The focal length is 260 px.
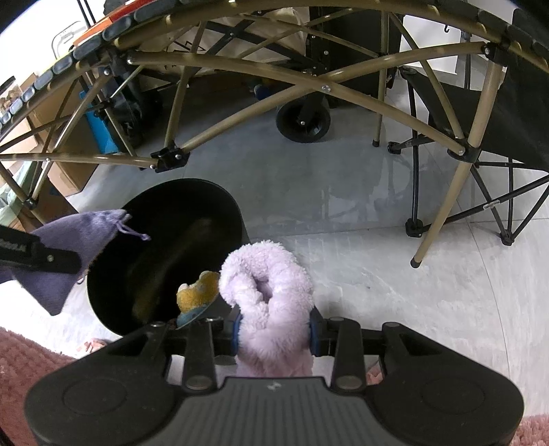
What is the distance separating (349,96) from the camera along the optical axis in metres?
0.208

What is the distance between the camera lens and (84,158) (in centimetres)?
27.0

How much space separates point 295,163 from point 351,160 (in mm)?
164

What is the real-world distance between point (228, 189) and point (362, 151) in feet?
1.375

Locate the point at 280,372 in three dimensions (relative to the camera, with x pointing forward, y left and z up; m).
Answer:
(0.091, -0.002, -0.049)

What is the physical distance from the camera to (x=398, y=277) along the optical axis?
1.609 ft

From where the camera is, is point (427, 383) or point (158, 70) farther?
point (158, 70)

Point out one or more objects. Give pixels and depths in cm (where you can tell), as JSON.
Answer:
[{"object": "floor tiles", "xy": [343, 205], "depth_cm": 60.8}, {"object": "fluffy fleece slipper", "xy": [270, 292]}]

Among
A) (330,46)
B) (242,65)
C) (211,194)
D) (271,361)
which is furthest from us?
(330,46)

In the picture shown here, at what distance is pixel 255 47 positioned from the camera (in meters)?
0.473

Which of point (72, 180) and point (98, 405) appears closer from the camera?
point (98, 405)

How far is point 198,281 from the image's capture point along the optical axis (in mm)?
446

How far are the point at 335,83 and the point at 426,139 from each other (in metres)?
0.332

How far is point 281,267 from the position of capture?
0.138m

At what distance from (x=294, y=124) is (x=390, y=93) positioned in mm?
583

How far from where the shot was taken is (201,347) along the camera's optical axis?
7.2 centimetres

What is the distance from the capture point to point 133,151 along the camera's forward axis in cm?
74.9

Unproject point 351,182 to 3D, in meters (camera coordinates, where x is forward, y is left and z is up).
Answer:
(0.647, -0.202, 0.174)
